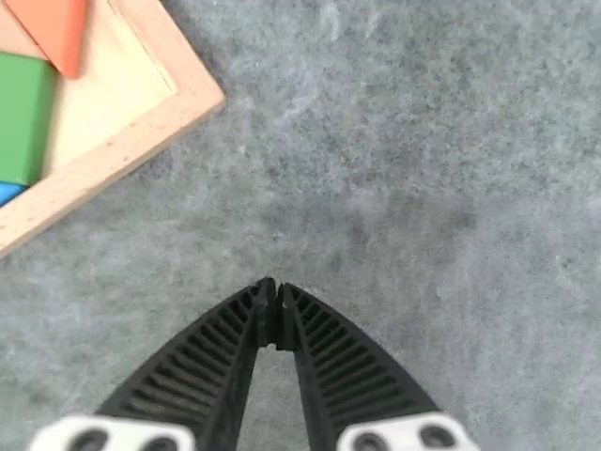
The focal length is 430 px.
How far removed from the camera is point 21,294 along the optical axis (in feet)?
0.446

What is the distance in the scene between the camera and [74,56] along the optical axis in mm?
132

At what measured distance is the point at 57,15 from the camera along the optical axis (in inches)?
5.07

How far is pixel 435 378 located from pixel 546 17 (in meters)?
0.138

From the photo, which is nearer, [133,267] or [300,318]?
[300,318]

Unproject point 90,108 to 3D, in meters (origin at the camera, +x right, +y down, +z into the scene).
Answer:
(-0.065, -0.036, 0.136)

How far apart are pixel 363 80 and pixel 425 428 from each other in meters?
0.111

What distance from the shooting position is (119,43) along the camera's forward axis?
0.449 feet

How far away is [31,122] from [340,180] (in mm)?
97

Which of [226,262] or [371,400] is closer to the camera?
[371,400]

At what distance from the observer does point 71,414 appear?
138 millimetres

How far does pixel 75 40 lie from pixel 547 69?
0.162 m

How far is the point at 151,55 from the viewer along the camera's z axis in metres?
0.135

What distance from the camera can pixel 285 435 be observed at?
0.480 feet

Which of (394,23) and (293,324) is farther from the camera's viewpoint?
(394,23)

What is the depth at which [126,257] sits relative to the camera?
13.9 cm

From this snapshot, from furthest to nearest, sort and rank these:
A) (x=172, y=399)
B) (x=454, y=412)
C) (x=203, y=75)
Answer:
(x=454, y=412), (x=203, y=75), (x=172, y=399)

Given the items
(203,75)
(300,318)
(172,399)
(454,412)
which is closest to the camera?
(172,399)

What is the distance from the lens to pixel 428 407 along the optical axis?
0.269 feet

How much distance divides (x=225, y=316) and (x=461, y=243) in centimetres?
8.9

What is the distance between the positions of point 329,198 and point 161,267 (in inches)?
2.39

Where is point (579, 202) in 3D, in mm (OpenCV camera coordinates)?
(106, -7, 160)

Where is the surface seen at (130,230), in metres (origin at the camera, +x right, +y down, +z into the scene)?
(-0.054, 0.003, 0.139)
